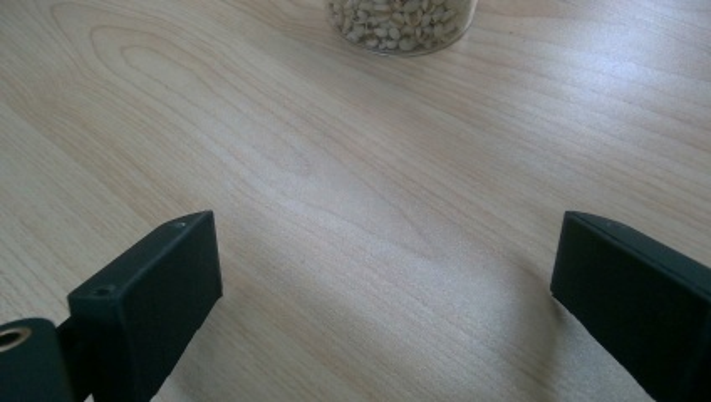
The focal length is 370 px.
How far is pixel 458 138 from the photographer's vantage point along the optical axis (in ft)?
0.55

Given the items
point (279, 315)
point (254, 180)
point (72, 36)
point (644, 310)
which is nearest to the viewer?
point (644, 310)

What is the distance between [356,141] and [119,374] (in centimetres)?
12.8

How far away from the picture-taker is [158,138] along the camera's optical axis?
0.17 m

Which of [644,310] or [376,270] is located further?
[376,270]

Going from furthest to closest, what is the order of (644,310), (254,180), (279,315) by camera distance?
(254,180) > (279,315) > (644,310)

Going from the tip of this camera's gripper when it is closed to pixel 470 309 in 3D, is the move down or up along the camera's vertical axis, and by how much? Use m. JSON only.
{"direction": "down", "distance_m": 0.032}

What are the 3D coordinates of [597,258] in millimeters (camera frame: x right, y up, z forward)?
(55, -13, 82)

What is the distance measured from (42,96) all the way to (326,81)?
149mm

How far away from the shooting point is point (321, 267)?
13.9cm

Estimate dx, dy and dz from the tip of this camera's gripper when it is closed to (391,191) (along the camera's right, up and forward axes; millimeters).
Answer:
(7, 10, 42)

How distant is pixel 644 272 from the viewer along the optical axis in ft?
0.23

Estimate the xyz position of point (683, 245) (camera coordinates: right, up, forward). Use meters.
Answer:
(0.125, -0.017, 0.138)

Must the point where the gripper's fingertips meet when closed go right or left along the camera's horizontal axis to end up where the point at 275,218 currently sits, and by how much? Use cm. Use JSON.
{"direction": "left", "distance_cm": 4.1}

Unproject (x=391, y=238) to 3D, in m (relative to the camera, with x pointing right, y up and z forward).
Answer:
(0.014, -0.015, 0.144)

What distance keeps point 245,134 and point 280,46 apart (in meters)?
0.06

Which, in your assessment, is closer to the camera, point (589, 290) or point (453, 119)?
point (589, 290)

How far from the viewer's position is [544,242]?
0.463 feet

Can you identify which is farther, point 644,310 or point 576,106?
point 576,106

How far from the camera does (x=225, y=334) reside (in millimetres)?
128

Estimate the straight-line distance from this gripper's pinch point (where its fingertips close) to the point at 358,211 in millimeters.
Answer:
39

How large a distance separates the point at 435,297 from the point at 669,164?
0.399 ft

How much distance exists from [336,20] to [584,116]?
13.5cm

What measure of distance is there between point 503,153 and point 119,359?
15.5cm

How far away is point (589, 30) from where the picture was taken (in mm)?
202

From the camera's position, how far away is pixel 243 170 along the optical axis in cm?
16.3

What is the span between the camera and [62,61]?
20.4 cm
